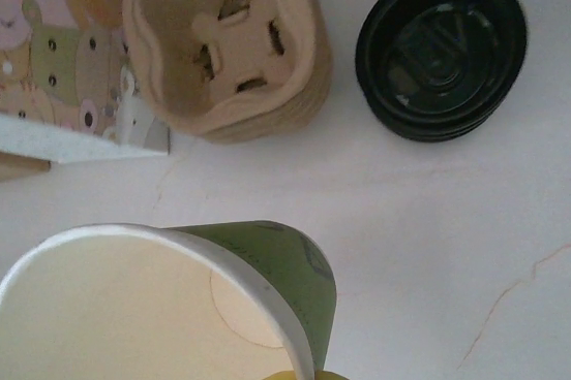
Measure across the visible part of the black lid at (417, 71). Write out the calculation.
Actual size ~ 8.9 cm
Opposite edges: (355, 71), (519, 71)
Size in pixels = 519 - 355 = 164 px
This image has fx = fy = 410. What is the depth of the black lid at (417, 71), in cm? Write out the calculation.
Distance from the camera = focal length * actual size / size in pixels = 410 * 8.9 / 164 = 22.2 cm
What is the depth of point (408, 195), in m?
0.28
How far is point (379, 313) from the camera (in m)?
0.30
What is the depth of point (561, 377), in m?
0.27
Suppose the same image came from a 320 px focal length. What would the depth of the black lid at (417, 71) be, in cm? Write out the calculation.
Distance from the camera = focal length * actual size / size in pixels = 320 * 8.9 / 164 = 17.4 cm
